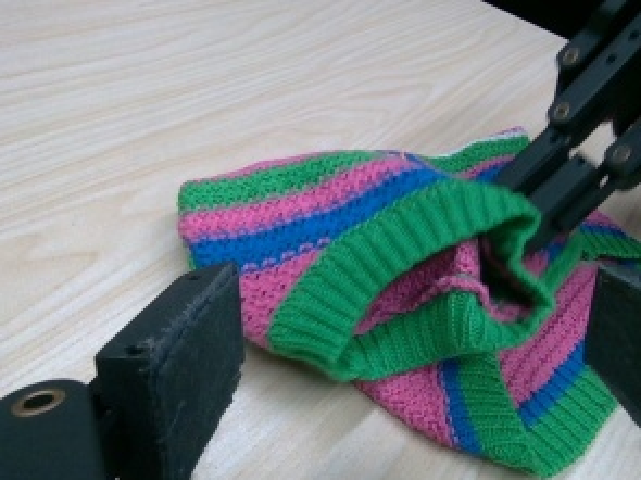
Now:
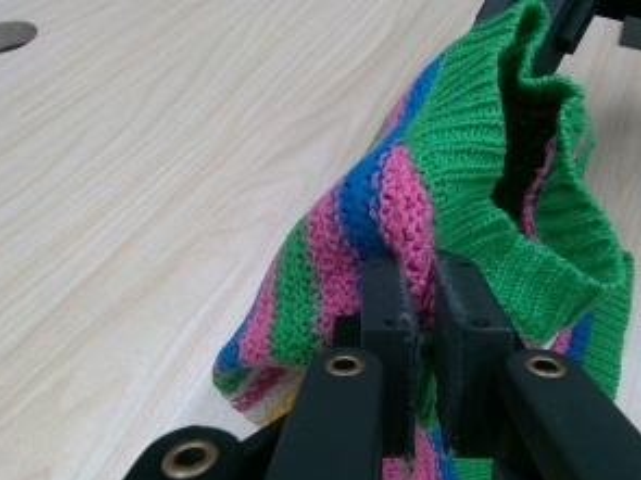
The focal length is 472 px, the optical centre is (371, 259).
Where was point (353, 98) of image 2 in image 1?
[436, 76]
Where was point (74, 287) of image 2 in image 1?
[156, 131]
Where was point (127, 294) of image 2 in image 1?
[203, 149]
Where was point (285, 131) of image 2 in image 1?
[372, 80]
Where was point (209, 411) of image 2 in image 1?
hidden
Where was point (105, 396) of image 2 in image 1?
[164, 215]
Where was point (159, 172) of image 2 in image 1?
[253, 75]
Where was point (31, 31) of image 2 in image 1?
out of view
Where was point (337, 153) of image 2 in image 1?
[416, 107]
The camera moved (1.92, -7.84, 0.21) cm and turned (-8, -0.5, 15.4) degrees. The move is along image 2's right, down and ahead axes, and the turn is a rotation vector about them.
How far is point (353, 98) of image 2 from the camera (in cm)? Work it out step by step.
Match in image 1: (436, 76)
Lens distortion: small
With the camera's turn undone = (436, 76) rotated by (8, 0.5, -15.4) degrees = (381, -17)
Parallax in y = -17 - 98 = -115 px
Pixels from centre = -17 - 259 = -276 px
Depth = (focal length · move down - pixels from centre · move ahead) / parallax = (472 · (-7.84) - (-276) · 0.21) / (-115) = (-3700.48 - (-57.96)) / (-115) = -3642.52 / (-115) = 31.7 cm
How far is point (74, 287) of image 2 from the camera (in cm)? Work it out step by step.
Match in image 1: (156, 131)
Lens distortion: small
With the camera's turn undone = (156, 131) rotated by (8, 0.5, -15.4) degrees = (116, 124)
Parallax in y = 124 - 287 = -163 px
Pixels from centre = 124 - 259 = -135 px
Depth = (focal length · move down - pixels from centre · move ahead) / parallax = (472 · (-7.84) - (-135) · 0.21) / (-163) = (-3700.48 - (-28.35)) / (-163) = -3672.13 / (-163) = 22.5 cm
